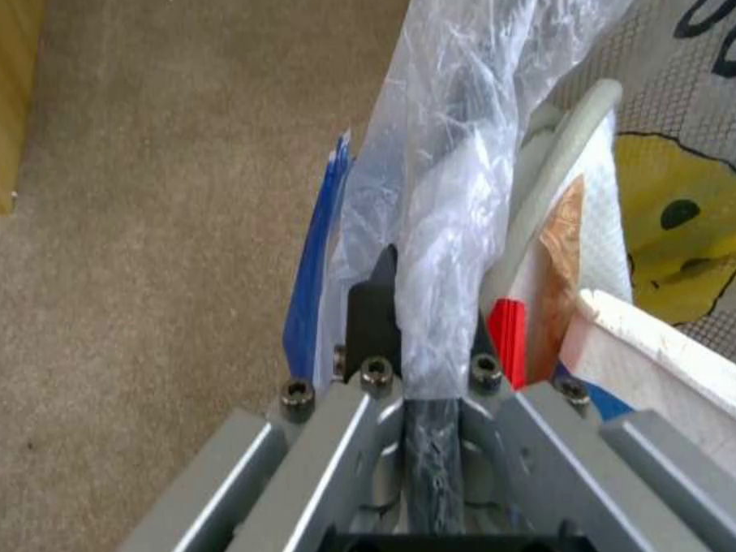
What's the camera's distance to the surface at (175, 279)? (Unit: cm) 46.9
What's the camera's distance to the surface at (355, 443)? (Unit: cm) 8.2
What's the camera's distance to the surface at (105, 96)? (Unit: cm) 55.8
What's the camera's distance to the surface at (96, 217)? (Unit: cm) 48.5
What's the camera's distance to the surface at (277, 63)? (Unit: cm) 63.6
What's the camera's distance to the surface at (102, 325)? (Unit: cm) 43.7
